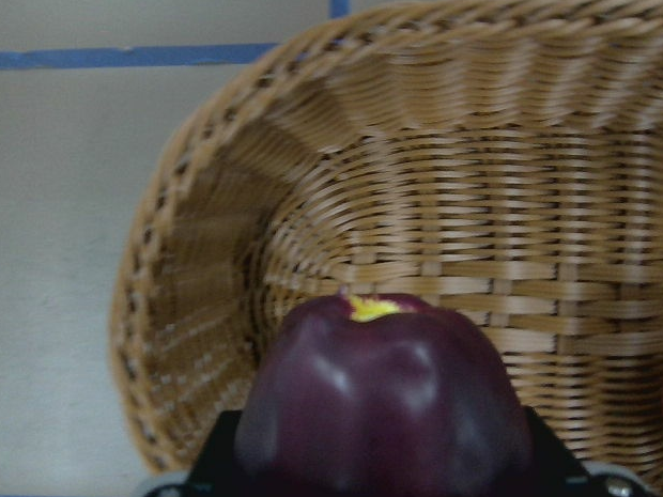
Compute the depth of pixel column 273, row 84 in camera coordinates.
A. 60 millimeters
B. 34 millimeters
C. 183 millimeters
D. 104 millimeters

C. 183 millimeters

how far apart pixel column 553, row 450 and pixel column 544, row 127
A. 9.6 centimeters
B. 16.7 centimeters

B. 16.7 centimeters

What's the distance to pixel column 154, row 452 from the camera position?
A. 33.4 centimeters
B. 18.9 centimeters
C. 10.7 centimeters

B. 18.9 centimeters

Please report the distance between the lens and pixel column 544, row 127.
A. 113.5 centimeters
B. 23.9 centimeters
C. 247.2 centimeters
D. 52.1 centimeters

B. 23.9 centimeters

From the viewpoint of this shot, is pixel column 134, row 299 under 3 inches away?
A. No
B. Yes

A. No

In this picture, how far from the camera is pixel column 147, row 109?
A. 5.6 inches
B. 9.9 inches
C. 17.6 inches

B. 9.9 inches

